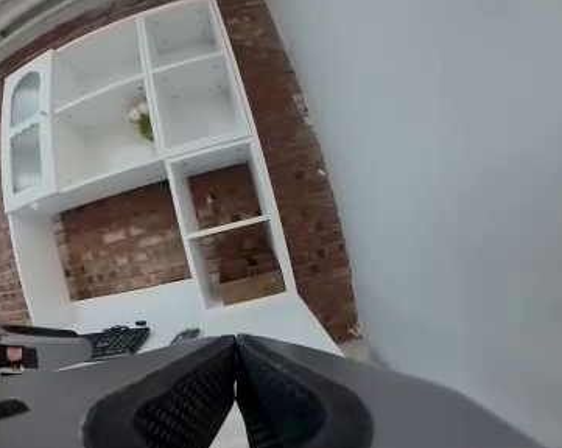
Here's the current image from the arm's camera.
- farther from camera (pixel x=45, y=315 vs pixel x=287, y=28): pixel x=287, y=28
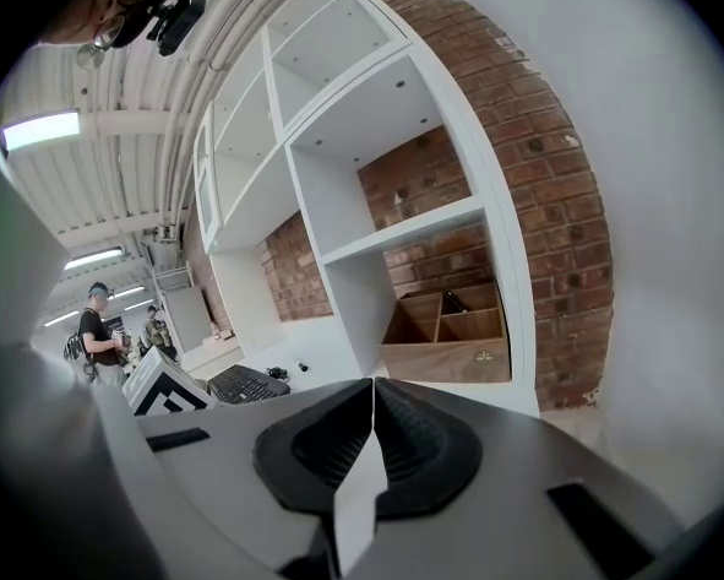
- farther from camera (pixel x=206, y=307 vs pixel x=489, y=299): pixel x=206, y=307
